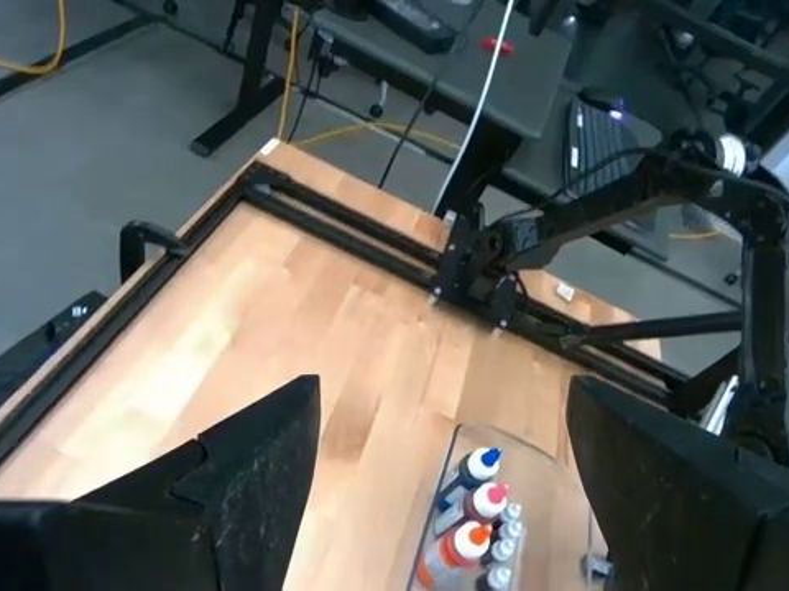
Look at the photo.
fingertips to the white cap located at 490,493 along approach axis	30.0 cm.
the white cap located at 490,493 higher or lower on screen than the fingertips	Lower.
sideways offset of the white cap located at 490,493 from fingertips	7.9 cm right.
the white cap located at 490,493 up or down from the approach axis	Down.
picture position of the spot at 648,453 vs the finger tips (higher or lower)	Lower.
